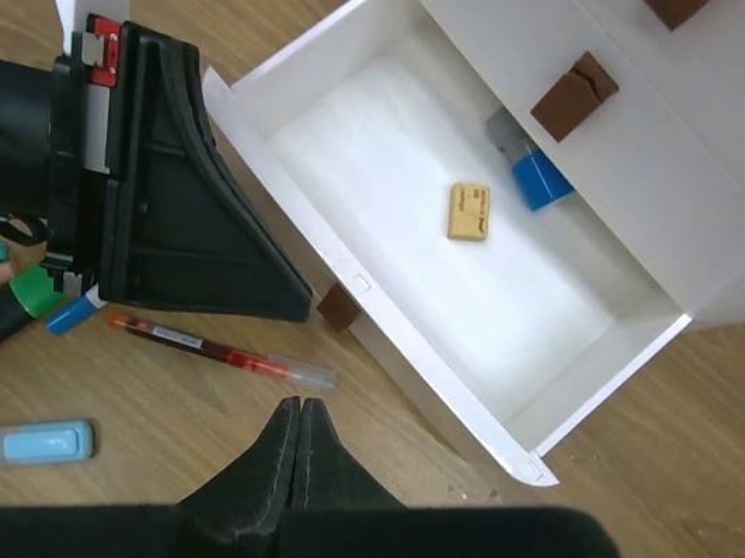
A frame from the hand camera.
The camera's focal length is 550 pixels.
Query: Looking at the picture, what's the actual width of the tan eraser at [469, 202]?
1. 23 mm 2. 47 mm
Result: 1. 23 mm
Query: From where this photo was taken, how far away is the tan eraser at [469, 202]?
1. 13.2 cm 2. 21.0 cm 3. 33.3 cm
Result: 3. 33.3 cm
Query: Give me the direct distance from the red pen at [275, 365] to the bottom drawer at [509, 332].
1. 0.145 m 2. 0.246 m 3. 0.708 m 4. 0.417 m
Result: 1. 0.145 m
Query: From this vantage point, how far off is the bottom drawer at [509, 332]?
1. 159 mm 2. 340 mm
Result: 2. 340 mm
